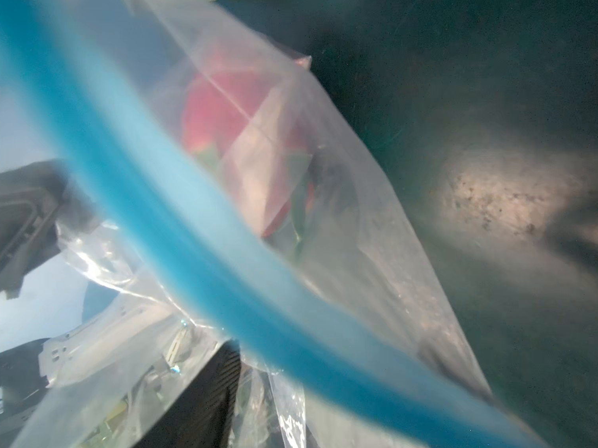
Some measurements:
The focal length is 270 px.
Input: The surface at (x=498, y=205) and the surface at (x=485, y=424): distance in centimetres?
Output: 7.9
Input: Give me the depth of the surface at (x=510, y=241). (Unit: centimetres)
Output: 10.7
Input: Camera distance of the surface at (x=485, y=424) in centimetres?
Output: 6.1
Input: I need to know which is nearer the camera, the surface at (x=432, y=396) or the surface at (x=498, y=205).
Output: surface at (x=432, y=396)
